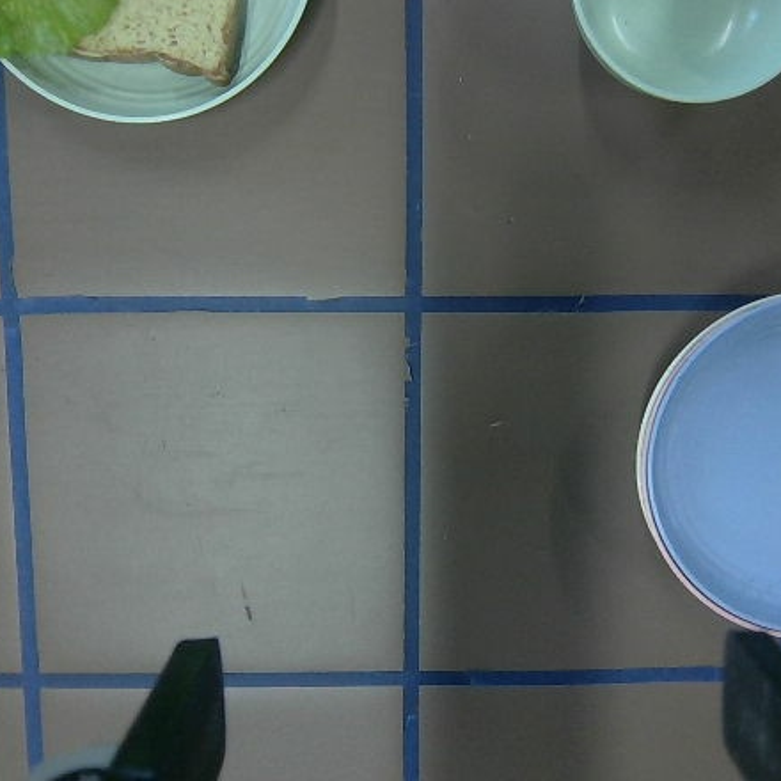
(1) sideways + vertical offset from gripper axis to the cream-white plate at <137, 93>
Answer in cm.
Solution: Left by 16.7 cm, then up by 17.2 cm
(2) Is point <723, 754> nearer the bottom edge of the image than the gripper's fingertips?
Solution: Yes
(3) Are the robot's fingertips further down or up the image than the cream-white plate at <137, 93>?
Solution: Down
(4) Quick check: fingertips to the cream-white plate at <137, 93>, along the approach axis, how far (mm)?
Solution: 329 mm
